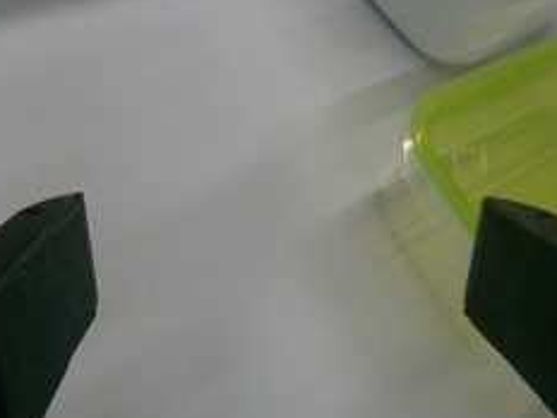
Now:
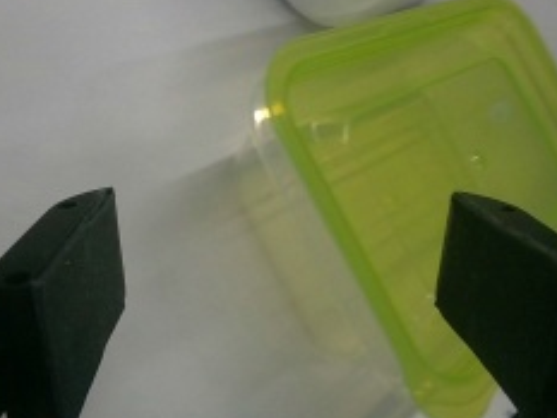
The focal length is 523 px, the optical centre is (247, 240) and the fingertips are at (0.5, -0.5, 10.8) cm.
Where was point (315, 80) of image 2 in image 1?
[454, 116]
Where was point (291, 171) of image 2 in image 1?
[436, 196]
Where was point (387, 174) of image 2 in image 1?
[527, 191]
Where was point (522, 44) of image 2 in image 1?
out of view
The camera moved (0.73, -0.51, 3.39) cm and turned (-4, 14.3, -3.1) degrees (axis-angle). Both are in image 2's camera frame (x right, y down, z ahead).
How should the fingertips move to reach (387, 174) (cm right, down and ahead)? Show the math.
Same point in image 1: (527, 191)
Lens distortion: small
With the camera's turn undone = (527, 191) rotated by (4, -14.3, 3.1) degrees = (380, 171)
Parallax in x = 380 - 387 = -7 px, too small to triangulate
Depth by eye ≈ 20.9 cm
Right of the camera = (x - centre x) × depth / focal length = (387 - 247) × 20.9 / 523 = 5.6 cm
Down from the camera = (y - centre y) × depth / focal length = (174 - 240) × 20.9 / 523 = -2.6 cm
Offset = (right, down, depth) - fingertips = (5.6, -2.6, 20.9) - (0.5, -0.5, 10.8) = (5.1, -2.1, 10.1) cm
Between the fingers? no
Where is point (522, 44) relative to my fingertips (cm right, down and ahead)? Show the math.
Same point in image 1: out of view, so can't triangulate
Depth by eye ≈ 21.0 cm
Right of the camera = (x - centre x) × depth / focal length = (522 - 247) × 21.0 / 523 = 11.0 cm
Down from the camera = (y - centre y) × depth / focal length = (44 - 240) × 21.0 / 523 = -7.9 cm
Offset = (right, down, depth) - fingertips = (11.0, -7.9, 21.0) - (0.5, -0.5, 10.8) = (10.5, -7.4, 10.2) cm
Between the fingers? no
